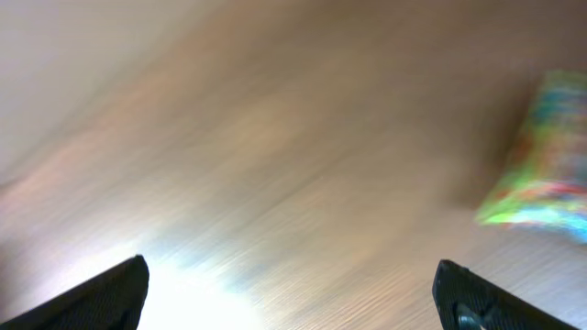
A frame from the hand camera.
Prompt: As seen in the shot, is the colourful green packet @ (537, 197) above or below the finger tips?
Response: In the shot, the colourful green packet @ (537, 197) is above the finger tips.

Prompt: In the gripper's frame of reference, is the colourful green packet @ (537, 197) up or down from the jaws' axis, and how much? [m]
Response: In the gripper frame, the vertical correction needed to align with the colourful green packet @ (537, 197) is 0.052 meters down.

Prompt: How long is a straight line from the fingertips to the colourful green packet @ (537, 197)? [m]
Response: The colourful green packet lies roughly 0.245 meters from the fingertips.

